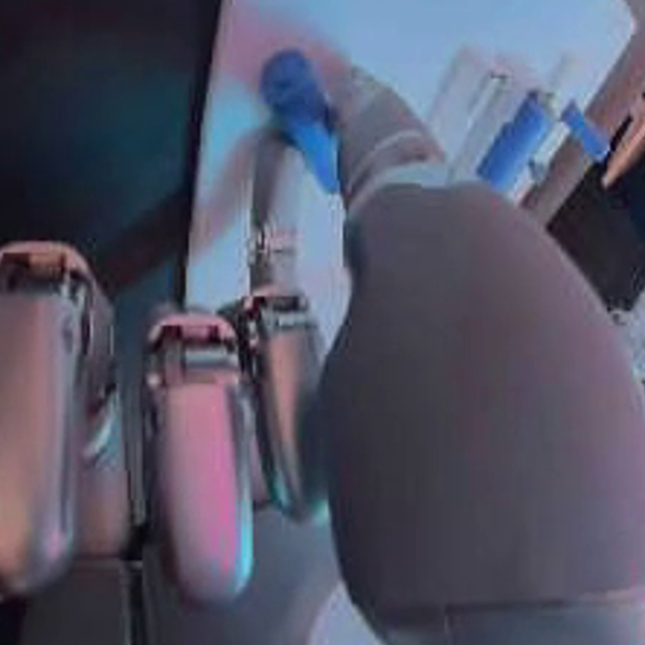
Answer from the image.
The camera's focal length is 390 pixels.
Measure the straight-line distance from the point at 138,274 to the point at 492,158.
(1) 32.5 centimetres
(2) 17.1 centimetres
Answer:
(2)
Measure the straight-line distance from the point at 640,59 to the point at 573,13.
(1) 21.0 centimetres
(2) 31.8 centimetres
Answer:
(2)
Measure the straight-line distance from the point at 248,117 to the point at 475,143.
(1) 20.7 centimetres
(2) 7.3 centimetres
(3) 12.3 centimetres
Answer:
(3)
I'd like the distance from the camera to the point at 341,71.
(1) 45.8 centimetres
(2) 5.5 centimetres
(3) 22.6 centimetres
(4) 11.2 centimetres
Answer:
(4)
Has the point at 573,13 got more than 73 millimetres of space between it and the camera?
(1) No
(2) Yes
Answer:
(2)
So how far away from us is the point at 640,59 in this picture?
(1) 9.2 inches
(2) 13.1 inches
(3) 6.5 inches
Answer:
(2)
